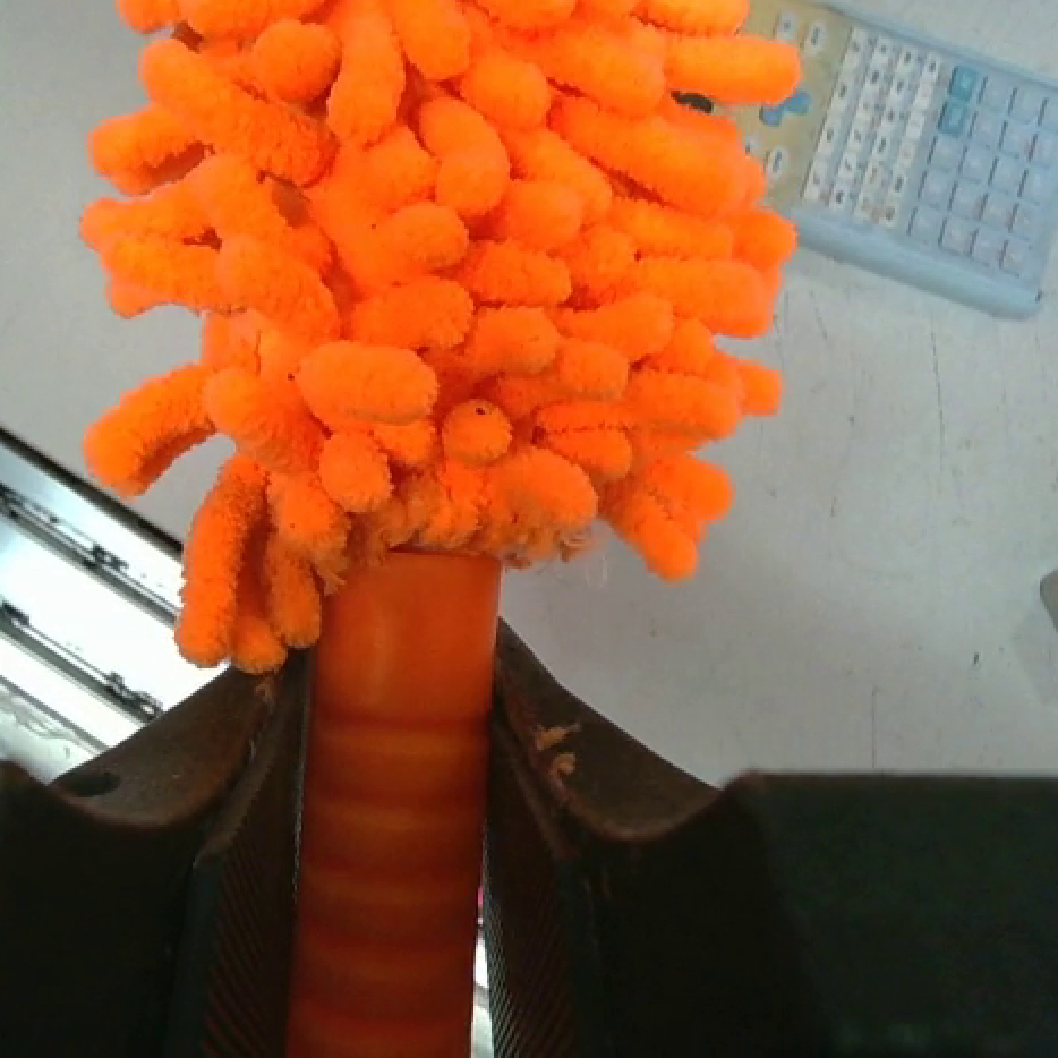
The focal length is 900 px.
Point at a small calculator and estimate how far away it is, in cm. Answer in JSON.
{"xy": [916, 157], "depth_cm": 29.1}
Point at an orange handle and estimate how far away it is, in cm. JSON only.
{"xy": [381, 988], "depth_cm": 10.8}
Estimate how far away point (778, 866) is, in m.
0.03
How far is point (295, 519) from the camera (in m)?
0.10
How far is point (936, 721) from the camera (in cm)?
28.8
